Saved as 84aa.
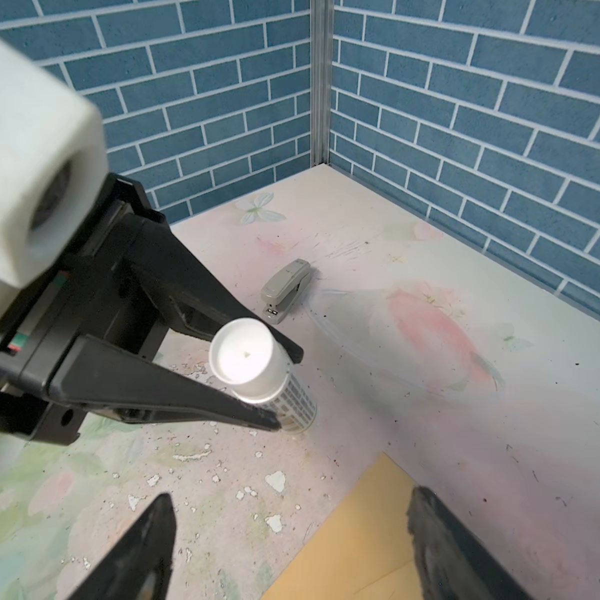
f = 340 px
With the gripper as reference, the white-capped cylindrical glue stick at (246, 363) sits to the left.
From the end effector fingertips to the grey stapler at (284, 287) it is 38.1 centimeters.
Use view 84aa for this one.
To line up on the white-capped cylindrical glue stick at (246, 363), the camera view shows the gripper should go up.
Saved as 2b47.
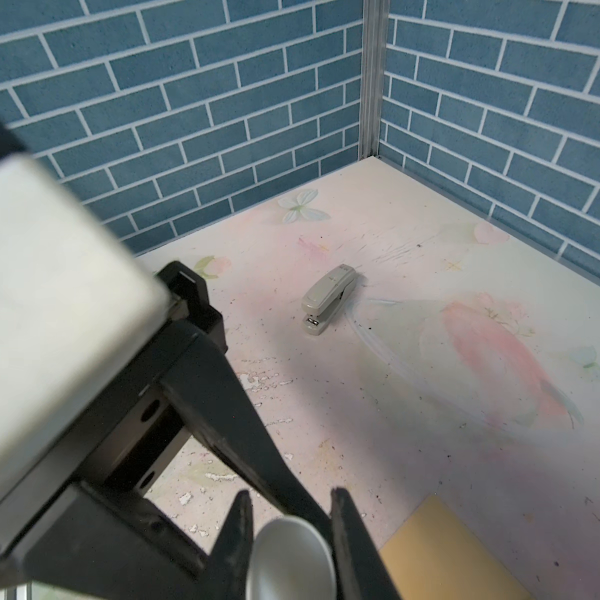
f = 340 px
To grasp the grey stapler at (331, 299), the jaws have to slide right.
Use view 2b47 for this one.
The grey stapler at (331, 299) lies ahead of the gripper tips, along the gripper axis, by 33.7 centimeters.
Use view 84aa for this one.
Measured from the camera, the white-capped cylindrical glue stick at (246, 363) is 11.4 centimeters away.
